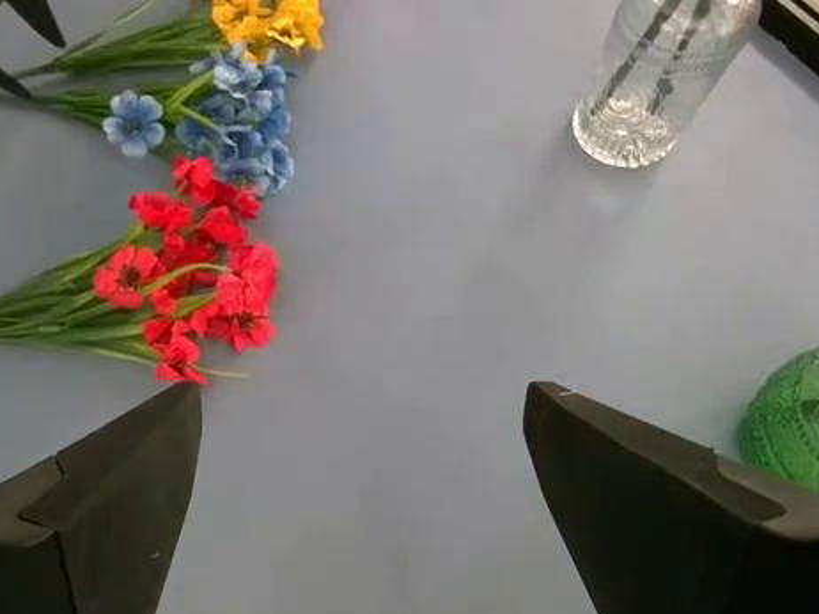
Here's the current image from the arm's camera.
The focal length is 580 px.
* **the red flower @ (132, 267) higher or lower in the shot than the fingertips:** higher
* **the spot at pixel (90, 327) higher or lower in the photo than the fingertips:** higher
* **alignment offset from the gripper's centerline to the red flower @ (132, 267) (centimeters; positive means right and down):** (-11, 3)
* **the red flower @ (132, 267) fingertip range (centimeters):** 23
